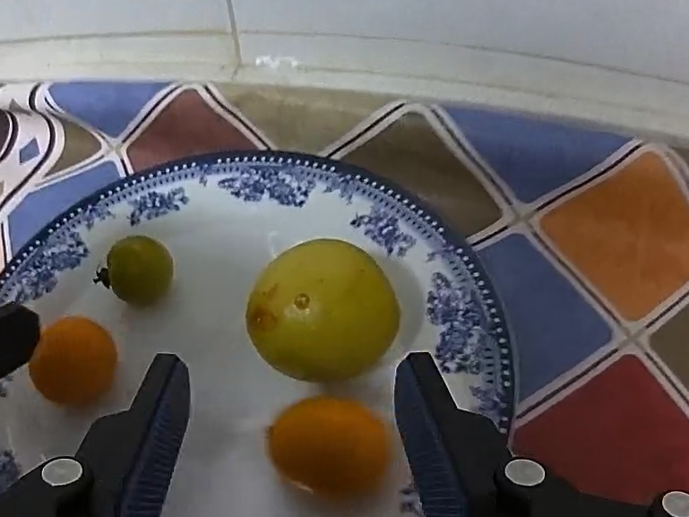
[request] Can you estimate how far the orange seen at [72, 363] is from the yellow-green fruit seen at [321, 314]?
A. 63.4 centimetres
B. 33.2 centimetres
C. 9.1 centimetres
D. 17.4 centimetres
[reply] C
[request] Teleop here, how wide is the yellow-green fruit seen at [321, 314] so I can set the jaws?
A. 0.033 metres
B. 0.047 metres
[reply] B
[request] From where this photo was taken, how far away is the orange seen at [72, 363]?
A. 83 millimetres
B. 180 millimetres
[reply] B
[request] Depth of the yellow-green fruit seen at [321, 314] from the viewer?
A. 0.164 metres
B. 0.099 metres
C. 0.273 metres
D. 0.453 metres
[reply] A
